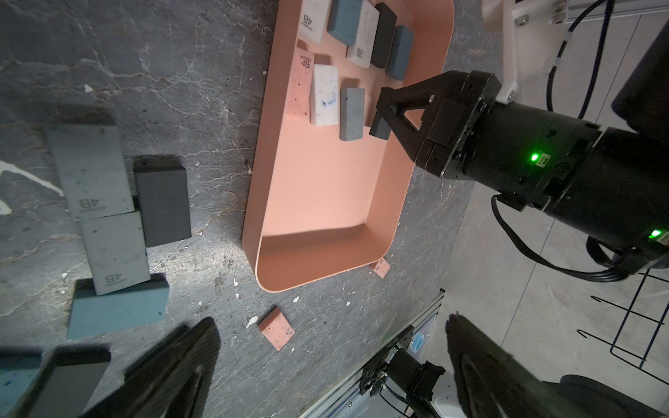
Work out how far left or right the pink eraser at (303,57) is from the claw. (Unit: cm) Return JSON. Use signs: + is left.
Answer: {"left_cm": 2.2}
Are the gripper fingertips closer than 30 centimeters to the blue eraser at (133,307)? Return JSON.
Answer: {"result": true}
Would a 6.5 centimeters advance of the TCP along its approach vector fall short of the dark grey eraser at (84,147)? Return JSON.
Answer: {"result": false}
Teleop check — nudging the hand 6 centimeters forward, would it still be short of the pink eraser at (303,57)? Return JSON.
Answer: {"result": true}
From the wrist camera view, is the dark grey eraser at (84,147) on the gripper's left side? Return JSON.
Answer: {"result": true}
